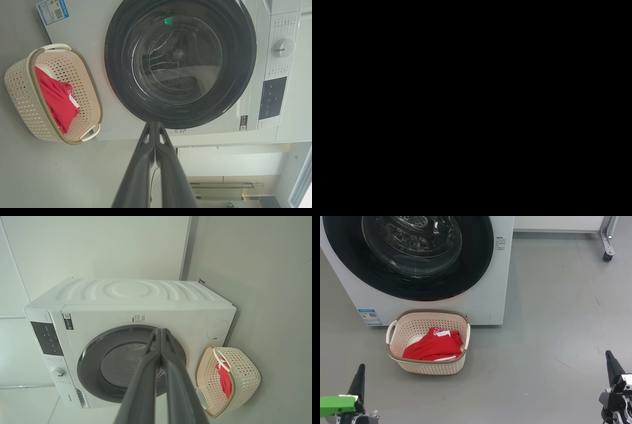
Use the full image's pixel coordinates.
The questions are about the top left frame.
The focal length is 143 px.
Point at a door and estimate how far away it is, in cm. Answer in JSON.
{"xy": [181, 62], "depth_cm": 50.8}
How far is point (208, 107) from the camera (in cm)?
51.5
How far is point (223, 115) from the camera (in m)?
0.545
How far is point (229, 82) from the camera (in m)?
0.468
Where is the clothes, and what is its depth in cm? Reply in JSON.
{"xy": [57, 98], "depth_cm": 42.3}
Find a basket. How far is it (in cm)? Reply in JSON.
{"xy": [23, 97], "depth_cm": 33.3}
